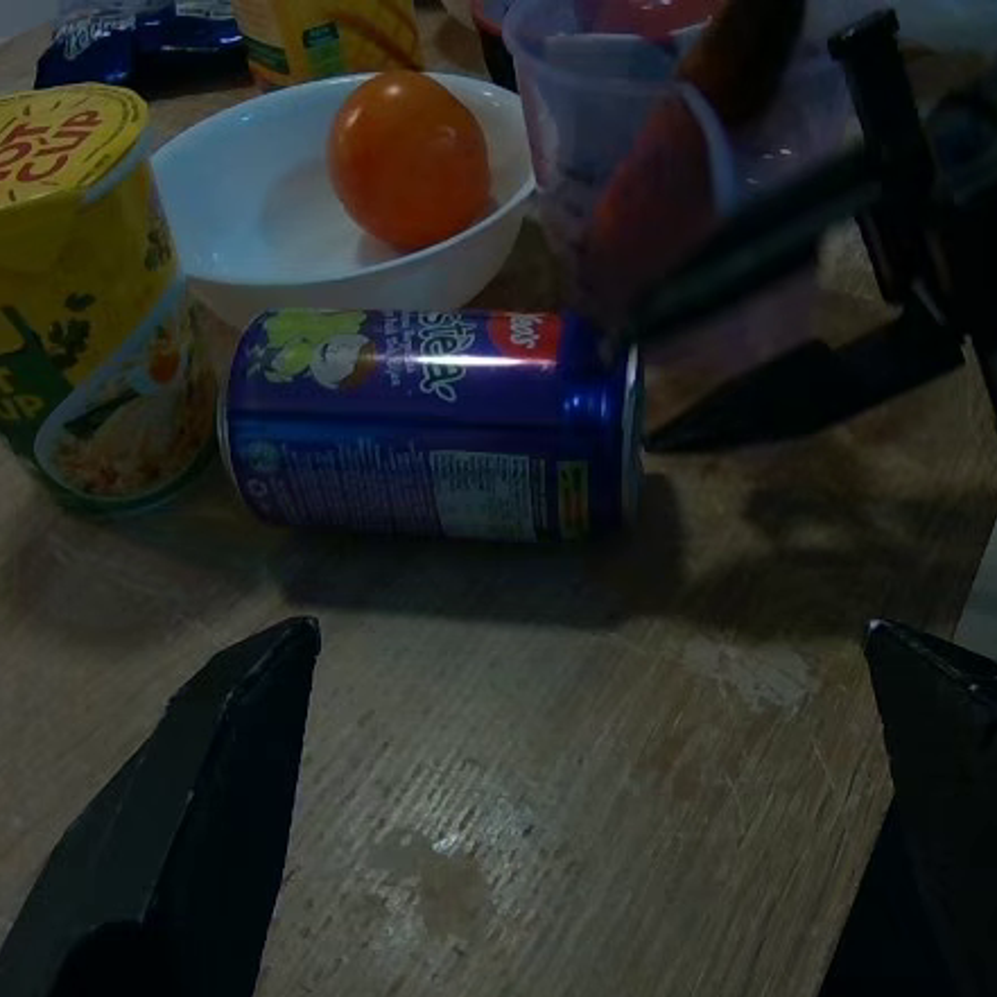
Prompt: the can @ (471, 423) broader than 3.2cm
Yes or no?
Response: Yes.

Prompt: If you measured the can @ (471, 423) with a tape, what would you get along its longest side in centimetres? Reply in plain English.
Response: End to end, the can @ (471, 423) spans about 12cm.

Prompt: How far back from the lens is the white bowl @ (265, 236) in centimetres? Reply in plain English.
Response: The camera depth at the white bowl @ (265, 236) is 38cm.

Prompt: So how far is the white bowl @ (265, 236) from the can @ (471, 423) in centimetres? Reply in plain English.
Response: A straight line from the white bowl @ (265, 236) to the can @ (471, 423) would be 21cm long.

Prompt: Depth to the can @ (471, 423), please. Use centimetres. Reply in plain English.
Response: Along the camera's viewing axis, the can @ (471, 423) is 24cm out.

